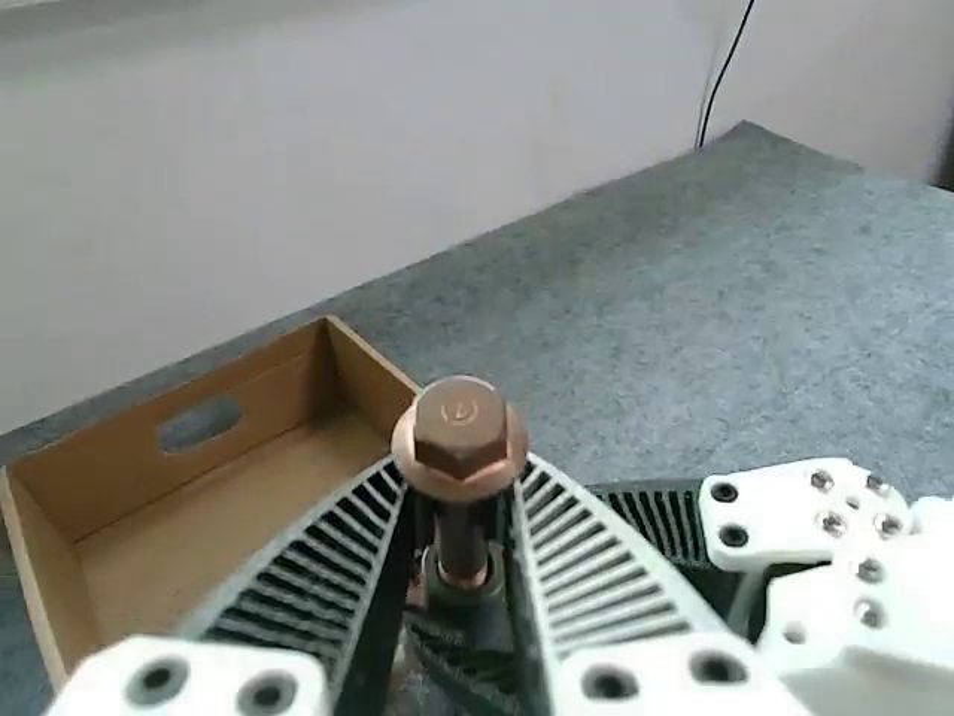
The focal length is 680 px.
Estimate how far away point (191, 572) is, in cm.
32.2
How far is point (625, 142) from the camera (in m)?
0.632
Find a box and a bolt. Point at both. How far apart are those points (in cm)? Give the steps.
Box: pixel (130, 515), depth ≈ 35.0 cm
Bolt: pixel (462, 413), depth ≈ 10.8 cm
Gap across the image ≈ 18.7 cm
Depth gap = 35.0 - 10.8 = 24.2 cm
Total distance = √(gap across the image² + depth gap²) = √(18.7² + 24.2²) = 30.6 cm
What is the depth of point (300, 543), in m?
0.095
